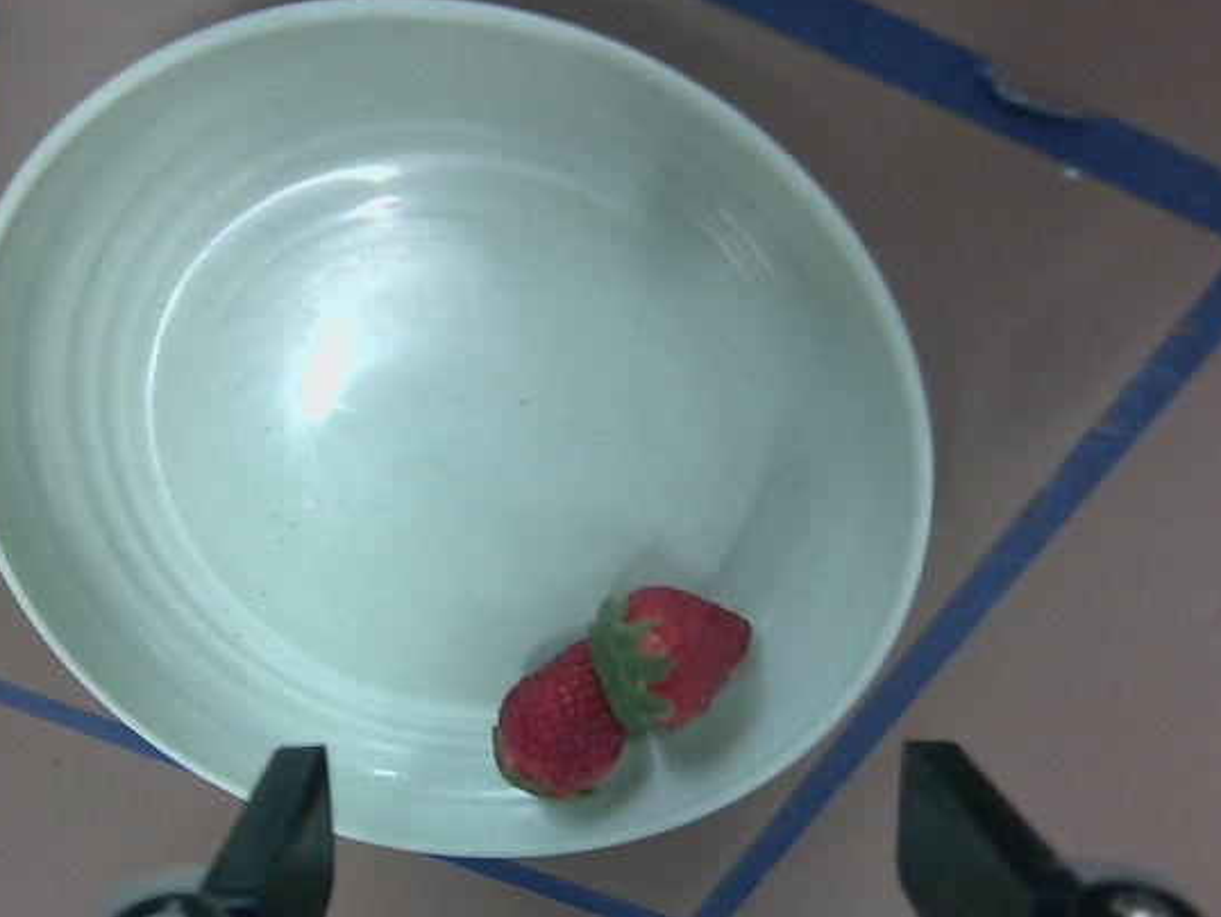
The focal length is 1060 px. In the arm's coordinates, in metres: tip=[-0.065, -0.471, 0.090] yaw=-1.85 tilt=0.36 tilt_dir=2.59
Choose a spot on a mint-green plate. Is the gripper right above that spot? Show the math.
Mint-green plate: pixel (400, 330)
Going straight down, the gripper lands at: (635, 498)
Error right in the image ≈ -0.048 m
Error up in the image ≈ 0.037 m
Image right, in the arm's axes = (cos(yaw), sin(yaw)) = (cos(-1.85), sin(-1.85)) = (-0.276, -0.961)
Image up, in the arm's axes = (-sin(yaw), cos(yaw)) = (0.961, -0.276)
Move = error right × image right + error up × image up = -0.048 × (-0.276, -0.961) + 0.037 × (0.961, -0.276) = (0.049, 0.036) m
New position = tip + move = (-0.065, -0.471) + (0.049, 0.036) = (-0.016, -0.435) m
Distance to move = √(0.049² + 0.036²) = 0.061 m
Lined up (within 0.02 m)? 0.061 ≥ 0.02, so no
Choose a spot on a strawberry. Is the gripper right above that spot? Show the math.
Strawberry: pixel (668, 648)
Going straight down, the gripper lands at: (635, 498)
Error right in the image ≈ 0.008 m
Error up in the image ≈ -0.024 m
Image right, in the arm's axes = (cos(yaw), sin(yaw)) = (cos(-1.85), sin(-1.85)) = (-0.276, -0.961)
Image up, in the arm's axes = (-sin(yaw), cos(yaw)) = (0.961, -0.276)
Move = error right × image right + error up × image up = 0.008 × (-0.276, -0.961) + (-0.024) × (0.961, -0.276) = (-0.025, -0.001) m
New position = tip + move = (-0.065, -0.471) + (-0.025, -0.001) = (-0.090, -0.472) m
Distance to move = √((-0.025)² + (-0.001)²) = 0.025 m
Lined up (within 0.02 m)? 0.025 ≥ 0.02, so no
